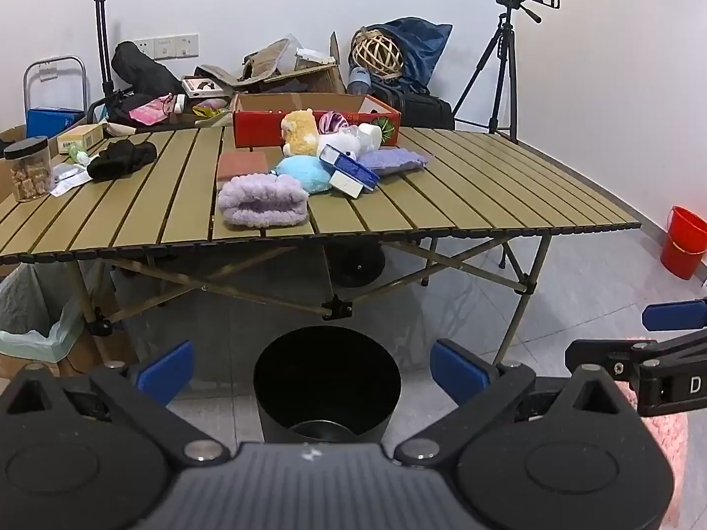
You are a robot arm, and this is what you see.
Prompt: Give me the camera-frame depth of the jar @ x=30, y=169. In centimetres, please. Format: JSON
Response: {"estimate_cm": 47.1}

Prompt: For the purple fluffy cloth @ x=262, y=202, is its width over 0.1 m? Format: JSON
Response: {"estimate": false}

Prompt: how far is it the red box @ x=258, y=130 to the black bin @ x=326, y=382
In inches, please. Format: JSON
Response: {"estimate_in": 19.3}

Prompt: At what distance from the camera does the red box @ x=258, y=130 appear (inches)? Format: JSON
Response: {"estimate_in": 26.6}

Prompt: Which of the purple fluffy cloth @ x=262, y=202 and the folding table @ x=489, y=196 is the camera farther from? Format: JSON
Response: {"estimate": "folding table"}

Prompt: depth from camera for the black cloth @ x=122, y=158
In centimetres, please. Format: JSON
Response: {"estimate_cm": 54.8}

